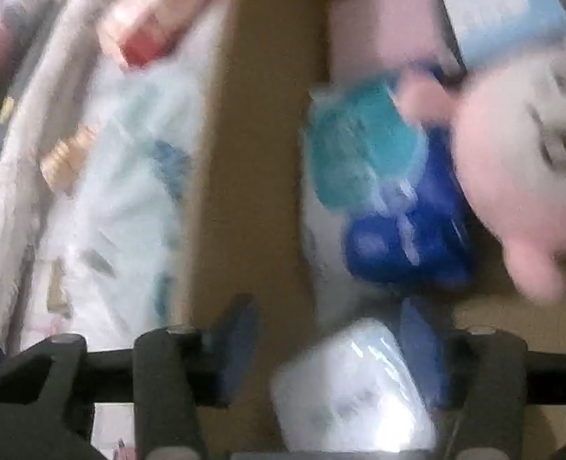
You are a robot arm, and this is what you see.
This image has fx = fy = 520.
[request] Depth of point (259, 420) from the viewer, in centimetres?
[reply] 22.5 centimetres
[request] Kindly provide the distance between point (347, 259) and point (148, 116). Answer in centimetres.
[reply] 16.0 centimetres
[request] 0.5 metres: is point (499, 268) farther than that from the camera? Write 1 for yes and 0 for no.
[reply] 0
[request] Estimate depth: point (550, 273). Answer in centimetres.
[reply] 20.2 centimetres
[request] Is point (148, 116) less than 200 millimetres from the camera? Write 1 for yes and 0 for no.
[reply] 0
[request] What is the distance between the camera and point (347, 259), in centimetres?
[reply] 26.0 centimetres
